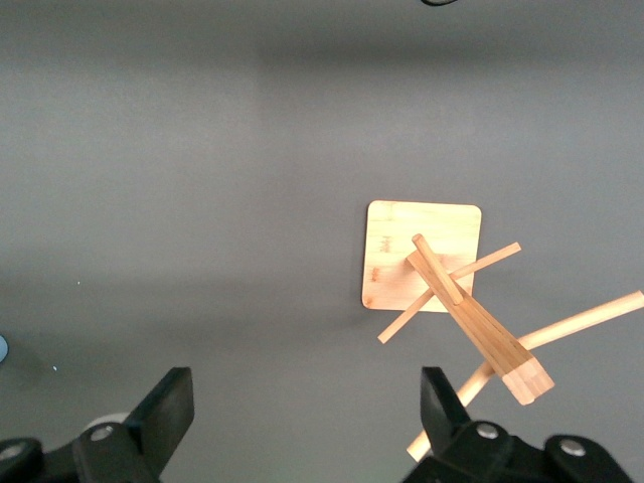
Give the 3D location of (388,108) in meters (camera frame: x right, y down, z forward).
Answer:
(0.089, -0.188, 0.540)

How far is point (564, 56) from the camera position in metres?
0.525

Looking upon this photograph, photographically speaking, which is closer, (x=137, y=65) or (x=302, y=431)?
(x=137, y=65)

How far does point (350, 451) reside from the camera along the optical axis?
2.096ft

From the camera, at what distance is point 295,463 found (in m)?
0.644

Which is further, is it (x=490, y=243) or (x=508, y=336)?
(x=490, y=243)

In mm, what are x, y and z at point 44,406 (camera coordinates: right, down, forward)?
(-457, 266, 630)

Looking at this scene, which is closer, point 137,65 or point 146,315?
point 137,65

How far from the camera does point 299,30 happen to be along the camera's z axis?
524 millimetres

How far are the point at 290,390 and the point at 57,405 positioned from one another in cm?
38.2

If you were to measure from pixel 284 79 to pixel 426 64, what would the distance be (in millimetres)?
195

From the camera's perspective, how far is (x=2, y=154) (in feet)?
1.834

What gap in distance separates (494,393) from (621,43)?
1.755ft

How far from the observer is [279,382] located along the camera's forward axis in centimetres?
61.8

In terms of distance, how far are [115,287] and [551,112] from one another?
0.687 metres

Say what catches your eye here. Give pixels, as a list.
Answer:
- rack [423, 257]

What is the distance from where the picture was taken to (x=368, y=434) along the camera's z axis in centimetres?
63.3

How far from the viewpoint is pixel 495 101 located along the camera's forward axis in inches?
21.13
